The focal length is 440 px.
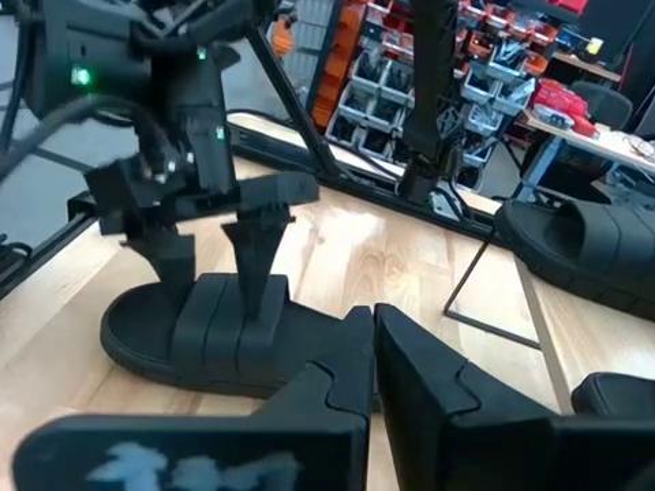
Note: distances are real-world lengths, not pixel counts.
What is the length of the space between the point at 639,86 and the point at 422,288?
12.819ft

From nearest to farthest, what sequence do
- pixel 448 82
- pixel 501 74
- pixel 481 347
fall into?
pixel 481 347, pixel 448 82, pixel 501 74

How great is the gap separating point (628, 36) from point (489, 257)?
12.142 feet

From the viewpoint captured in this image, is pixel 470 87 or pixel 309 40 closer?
pixel 470 87

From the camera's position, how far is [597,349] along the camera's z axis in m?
0.283

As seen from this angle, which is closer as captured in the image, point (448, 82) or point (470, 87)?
point (448, 82)

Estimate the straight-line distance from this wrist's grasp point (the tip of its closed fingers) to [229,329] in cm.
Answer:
24.2

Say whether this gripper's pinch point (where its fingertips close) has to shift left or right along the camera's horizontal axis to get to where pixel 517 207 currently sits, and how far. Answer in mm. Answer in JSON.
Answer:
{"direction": "right", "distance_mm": 142}

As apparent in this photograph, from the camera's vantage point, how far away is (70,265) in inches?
15.62

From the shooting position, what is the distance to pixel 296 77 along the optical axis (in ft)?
7.690

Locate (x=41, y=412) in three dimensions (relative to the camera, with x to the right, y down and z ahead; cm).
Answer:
(-18.9, 11.0, 28.9)

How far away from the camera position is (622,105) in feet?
7.864

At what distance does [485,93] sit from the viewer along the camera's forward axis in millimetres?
1861

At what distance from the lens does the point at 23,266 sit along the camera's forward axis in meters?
0.378

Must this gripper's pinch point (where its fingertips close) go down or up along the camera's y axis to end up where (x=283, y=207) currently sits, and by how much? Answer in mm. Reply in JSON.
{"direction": "up", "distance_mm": 46}

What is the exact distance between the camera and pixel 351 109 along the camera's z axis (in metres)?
2.054

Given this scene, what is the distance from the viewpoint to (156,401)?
1.048 feet

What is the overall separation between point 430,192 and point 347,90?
1.519m

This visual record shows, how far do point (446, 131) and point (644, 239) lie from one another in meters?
0.344

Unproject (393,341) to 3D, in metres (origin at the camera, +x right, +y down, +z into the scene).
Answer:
(0.013, 0.018, 0.084)

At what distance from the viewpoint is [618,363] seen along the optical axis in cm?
27.9

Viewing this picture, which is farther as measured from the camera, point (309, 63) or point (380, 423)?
point (309, 63)

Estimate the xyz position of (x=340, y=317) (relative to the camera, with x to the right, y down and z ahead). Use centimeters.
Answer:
(1.3, 7.3, 44.8)

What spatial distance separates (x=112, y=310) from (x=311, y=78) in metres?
2.144

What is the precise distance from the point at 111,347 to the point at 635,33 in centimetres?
420.7

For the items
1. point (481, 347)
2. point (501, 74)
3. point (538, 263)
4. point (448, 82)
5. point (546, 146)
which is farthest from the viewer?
point (546, 146)

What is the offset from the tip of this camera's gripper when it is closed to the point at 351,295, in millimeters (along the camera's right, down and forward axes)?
(15, 35, 372)
